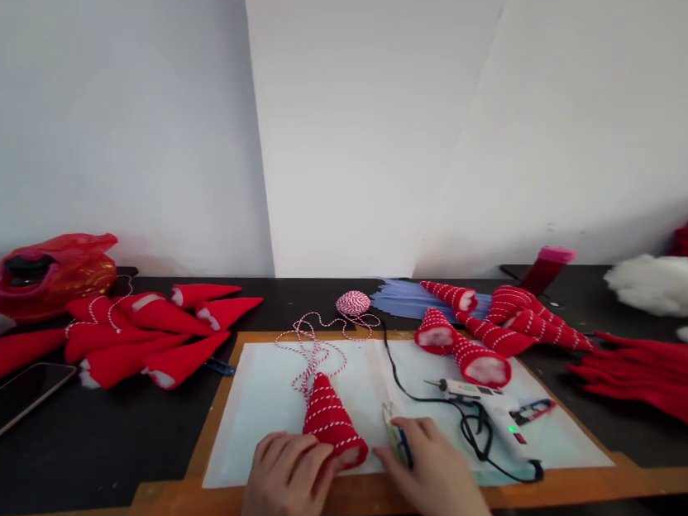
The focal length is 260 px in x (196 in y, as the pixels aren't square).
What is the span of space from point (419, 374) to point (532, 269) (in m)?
0.559

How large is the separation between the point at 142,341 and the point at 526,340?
0.720m

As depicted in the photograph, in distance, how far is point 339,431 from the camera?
0.315 m

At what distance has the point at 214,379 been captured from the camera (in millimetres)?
429

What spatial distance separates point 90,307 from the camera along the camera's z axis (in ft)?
1.631

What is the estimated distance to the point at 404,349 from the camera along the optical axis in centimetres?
52.6

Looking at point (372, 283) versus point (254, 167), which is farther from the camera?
point (372, 283)

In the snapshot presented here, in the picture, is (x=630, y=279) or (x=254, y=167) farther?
(x=630, y=279)

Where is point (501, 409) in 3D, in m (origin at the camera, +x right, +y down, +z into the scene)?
(0.242, 0.310, 0.401)

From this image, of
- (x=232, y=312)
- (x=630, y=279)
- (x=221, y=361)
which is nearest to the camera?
(x=221, y=361)

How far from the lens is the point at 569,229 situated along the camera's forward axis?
928 millimetres

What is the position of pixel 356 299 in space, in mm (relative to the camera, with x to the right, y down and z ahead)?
(29, 131, 602)

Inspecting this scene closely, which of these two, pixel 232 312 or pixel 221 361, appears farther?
pixel 232 312

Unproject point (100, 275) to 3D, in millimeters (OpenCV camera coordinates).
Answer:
(-610, 58, 616)

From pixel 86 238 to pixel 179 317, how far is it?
0.416 metres

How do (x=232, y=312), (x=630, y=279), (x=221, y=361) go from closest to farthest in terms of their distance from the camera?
1. (x=221, y=361)
2. (x=232, y=312)
3. (x=630, y=279)

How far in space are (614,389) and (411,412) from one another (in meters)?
0.357

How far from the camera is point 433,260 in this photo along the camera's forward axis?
0.876 metres

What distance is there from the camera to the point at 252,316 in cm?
60.3

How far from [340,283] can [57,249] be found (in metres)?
0.691

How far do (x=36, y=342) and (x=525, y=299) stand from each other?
3.369ft

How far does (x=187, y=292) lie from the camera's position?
1.873ft

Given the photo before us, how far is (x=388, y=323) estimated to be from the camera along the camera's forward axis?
23.90 inches
